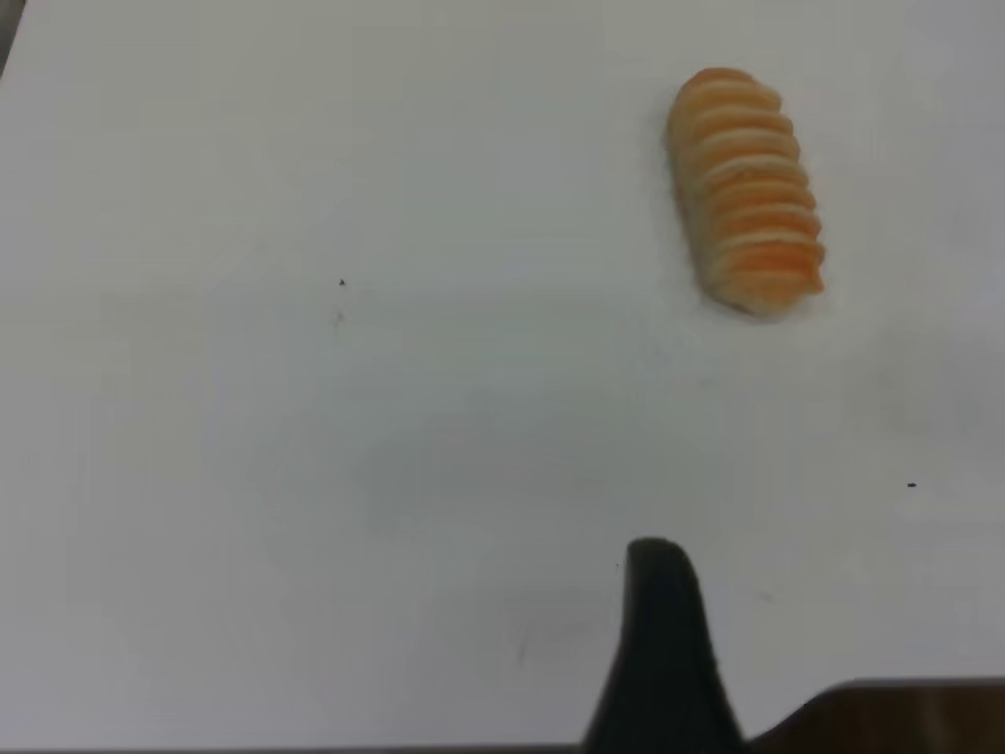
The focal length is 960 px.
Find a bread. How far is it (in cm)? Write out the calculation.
Location: (746, 189)
Endpoints: (679, 209), (806, 174)
Size in pixels = sqrt((806 - 679)^2 + (209 - 174)^2) = 132 px
Actual size: about 6.6 cm
Depth = focal length * actual size / size in pixels = 960 * 6.6 / 132 = 48.0 cm
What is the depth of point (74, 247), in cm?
49.9
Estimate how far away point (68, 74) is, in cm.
55.4
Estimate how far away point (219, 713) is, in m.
0.393
